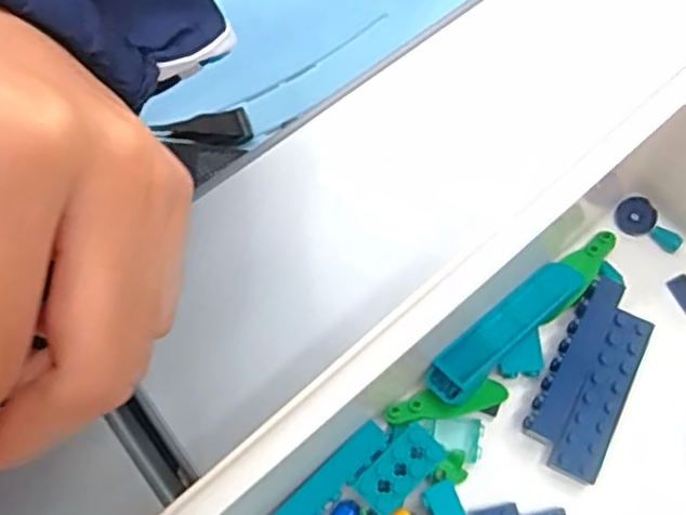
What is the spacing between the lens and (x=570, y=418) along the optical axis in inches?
10.43

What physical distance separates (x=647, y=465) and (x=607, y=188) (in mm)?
107

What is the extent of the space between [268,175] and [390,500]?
13.8 cm

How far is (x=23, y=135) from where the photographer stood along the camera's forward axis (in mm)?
133

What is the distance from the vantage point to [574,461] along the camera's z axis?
10.24 inches

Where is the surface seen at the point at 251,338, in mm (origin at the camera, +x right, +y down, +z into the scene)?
(-36, 32, 290)

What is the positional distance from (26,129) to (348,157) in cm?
19.9

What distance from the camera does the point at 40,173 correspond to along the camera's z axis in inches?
5.32

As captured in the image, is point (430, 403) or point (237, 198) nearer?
point (430, 403)

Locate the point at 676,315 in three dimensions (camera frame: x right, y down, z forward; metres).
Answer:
(0.128, 0.022, 0.282)

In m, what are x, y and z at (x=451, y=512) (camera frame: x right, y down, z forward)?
(0.036, 0.084, 0.244)

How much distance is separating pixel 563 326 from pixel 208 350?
5.40 inches

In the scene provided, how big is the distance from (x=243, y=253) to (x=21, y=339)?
0.160 metres

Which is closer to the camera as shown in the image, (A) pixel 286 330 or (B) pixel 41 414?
(B) pixel 41 414

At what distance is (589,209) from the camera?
11.59 inches

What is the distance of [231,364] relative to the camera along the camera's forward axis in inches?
11.28

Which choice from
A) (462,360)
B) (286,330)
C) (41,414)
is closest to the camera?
(41,414)

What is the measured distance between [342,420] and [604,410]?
9.4 centimetres

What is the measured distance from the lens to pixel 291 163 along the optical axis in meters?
0.310

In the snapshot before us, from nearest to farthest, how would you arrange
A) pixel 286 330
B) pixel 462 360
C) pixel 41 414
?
pixel 41 414, pixel 462 360, pixel 286 330

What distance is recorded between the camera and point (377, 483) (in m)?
0.252

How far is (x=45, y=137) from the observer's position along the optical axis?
134 mm
